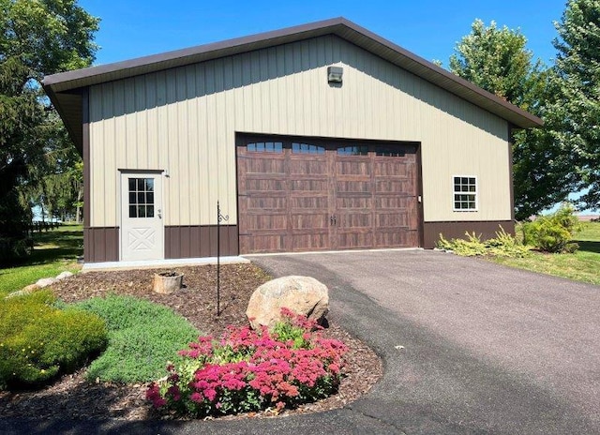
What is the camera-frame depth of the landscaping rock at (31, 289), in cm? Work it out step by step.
Edges: (21, 292), (38, 285)
Real size across the view ~ 29.9 cm
Size in pixels = sqrt((38 - 21)**2 + (292 - 285)**2) = 18 px
Focal length ~ 440 px
Depth = focal length * real size / size in pixels = 440 * 29.9 / 18 = 730.9 cm
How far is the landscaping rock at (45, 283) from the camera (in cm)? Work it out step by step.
Edges: (36, 285), (55, 279)
Real size across the view ~ 35.2 cm
Size in pixels = sqrt((55 - 36)**2 + (285 - 279)**2) = 20 px
Depth = focal length * real size / size in pixels = 440 * 35.2 / 20 = 774.4 cm
